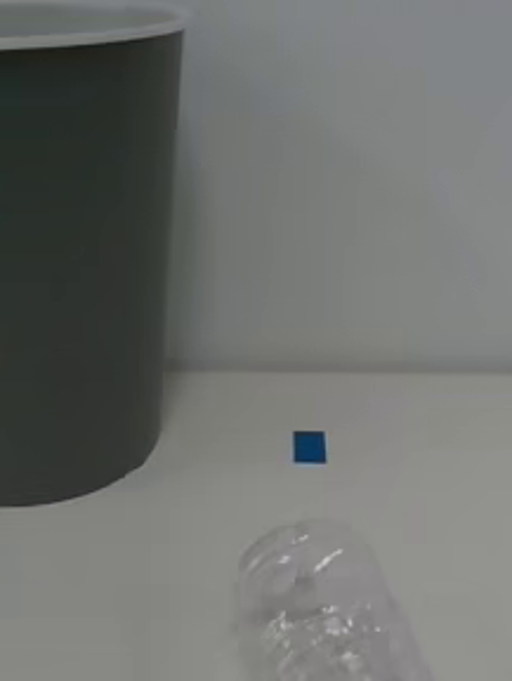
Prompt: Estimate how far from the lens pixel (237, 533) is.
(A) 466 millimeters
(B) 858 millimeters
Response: (A) 466 millimeters

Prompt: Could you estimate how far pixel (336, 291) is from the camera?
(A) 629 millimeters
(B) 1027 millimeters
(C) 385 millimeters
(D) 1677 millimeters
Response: (A) 629 millimeters

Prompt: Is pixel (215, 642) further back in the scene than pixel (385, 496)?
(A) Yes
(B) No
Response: (B) No

